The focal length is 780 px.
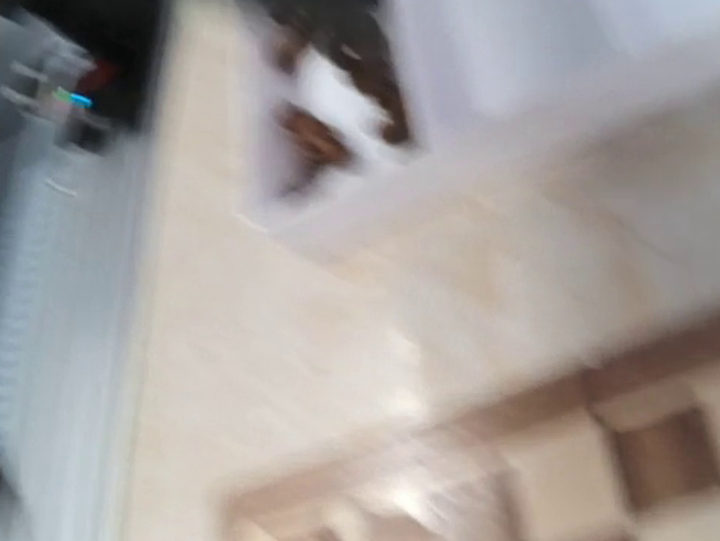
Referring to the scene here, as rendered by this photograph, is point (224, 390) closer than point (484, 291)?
No

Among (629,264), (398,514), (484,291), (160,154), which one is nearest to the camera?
(398,514)

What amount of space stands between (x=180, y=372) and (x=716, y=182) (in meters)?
0.242

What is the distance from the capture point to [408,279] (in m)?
0.311

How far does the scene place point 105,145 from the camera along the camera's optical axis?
472 millimetres

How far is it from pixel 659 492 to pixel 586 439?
1.06 inches

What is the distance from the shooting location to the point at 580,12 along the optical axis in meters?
0.321

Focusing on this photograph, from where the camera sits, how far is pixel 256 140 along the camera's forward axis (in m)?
0.366

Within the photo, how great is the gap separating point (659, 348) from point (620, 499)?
4.6 cm

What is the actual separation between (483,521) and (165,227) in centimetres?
24.9

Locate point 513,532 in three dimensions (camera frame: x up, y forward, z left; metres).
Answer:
(-0.077, 0.220, -0.046)

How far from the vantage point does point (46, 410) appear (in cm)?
39.2

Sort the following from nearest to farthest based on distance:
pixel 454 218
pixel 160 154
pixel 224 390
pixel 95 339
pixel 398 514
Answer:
pixel 398 514 < pixel 454 218 < pixel 224 390 < pixel 95 339 < pixel 160 154

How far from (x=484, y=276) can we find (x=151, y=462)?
171mm

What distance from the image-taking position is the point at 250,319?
1.134 ft

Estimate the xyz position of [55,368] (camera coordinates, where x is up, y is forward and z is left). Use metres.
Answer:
(-0.053, 0.403, 0.166)

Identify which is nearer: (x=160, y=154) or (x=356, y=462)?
(x=356, y=462)

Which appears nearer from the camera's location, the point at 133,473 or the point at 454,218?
the point at 454,218

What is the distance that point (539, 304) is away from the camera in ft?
0.908

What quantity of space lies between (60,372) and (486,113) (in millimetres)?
259

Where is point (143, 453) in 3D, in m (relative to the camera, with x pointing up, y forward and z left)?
(-0.084, 0.344, 0.099)

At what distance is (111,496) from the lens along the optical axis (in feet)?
1.123

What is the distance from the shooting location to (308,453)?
0.299m
